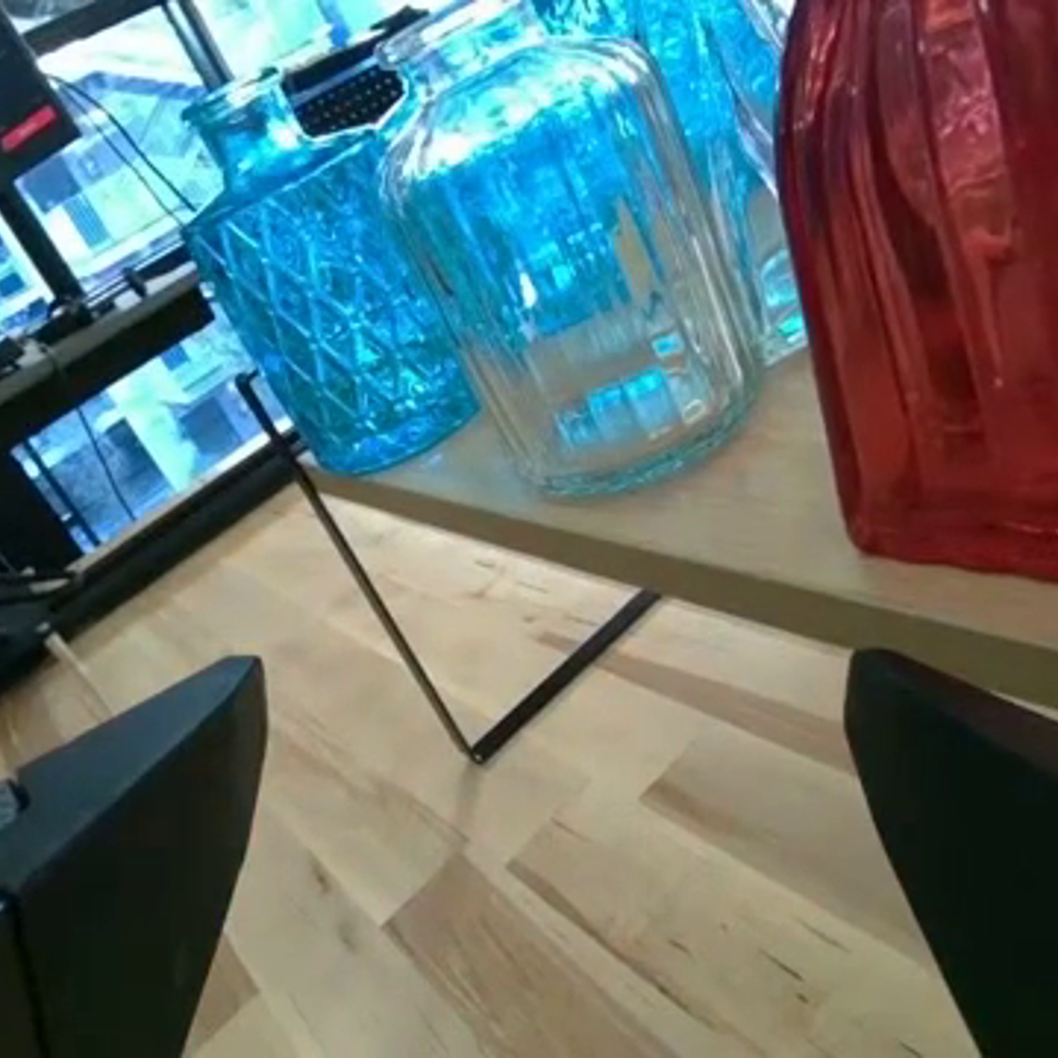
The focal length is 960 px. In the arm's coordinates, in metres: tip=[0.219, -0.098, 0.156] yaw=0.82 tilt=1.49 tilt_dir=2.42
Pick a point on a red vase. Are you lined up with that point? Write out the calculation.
Red vase: pixel (1009, 192)
Where the gripper would land if lowered straight down: below the picture
Error right in the picture ~ 0.067 m
Error up in the picture ~ 0.020 m
Picture right, in the arm's axes = (cos(yaw), sin(yaw)) = (cos(0.82), sin(0.82)) = (0.682, 0.731)
Picture up, in the arm's axes = (-sin(yaw), cos(yaw)) = (-0.731, 0.682)
Move = error right * picture right + error up * picture up = 0.067 * (0.682, 0.731) + 0.020 * (-0.731, 0.682) = (0.031, 0.063) m
Goal = tip + move = (0.219, -0.098) + (0.031, 0.063) = (0.250, -0.035) m
Length of the move = sqrt(0.031**2 + 0.063**2) = 0.070 m
Lined up (within 0.02 m)? 0.070 >= 0.02, so no
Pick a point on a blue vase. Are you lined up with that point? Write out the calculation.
Blue vase: pixel (310, 277)
Where the gripper would land if lowered straight down: below the picture
Error right in the picture ~ -0.042 m
Error up in the picture ~ 0.171 m
Picture right, in the arm's axes = (cos(yaw), sin(yaw)) = (cos(0.82), sin(0.82)) = (0.682, 0.731)
Picture up, in the arm's axes = (-sin(yaw), cos(yaw)) = (-0.731, 0.682)
Move = error right * picture right + error up * picture up = -0.042 * (0.682, 0.731) + 0.171 * (-0.731, 0.682) = (-0.154, 0.086) m
Goal = tip + move = (0.219, -0.098) + (-0.154, 0.086) = (0.065, -0.012) m
Length of the move = sqrt((-0.154)**2 + 0.086**2) = 0.176 m
Lined up (within 0.02 m)? 0.176 >= 0.02, so no
